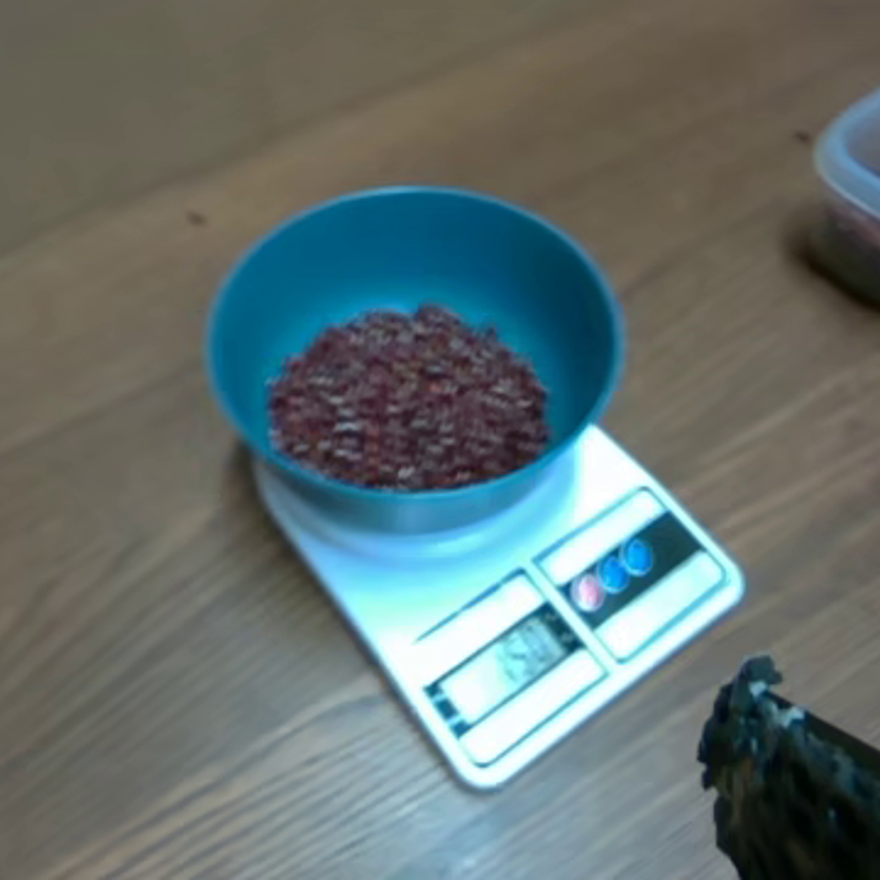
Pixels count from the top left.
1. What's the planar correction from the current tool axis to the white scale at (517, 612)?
74 millimetres right / 140 millimetres down
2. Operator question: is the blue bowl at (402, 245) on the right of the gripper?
yes
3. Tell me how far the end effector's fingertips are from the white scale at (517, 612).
254 millimetres
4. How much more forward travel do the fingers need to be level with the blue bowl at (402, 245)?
315 millimetres
